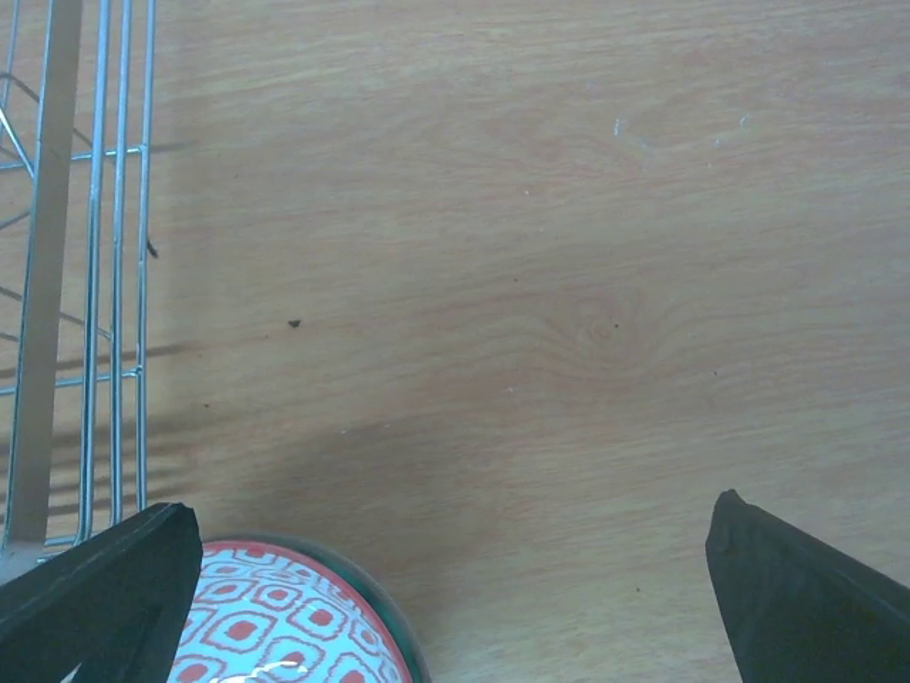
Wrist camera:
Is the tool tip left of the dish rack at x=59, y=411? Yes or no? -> no
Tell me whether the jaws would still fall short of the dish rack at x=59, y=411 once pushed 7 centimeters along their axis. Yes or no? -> yes
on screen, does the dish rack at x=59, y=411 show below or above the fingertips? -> above
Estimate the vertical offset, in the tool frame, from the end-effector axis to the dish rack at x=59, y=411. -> 6.9 centimeters down
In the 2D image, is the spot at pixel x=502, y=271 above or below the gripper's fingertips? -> above
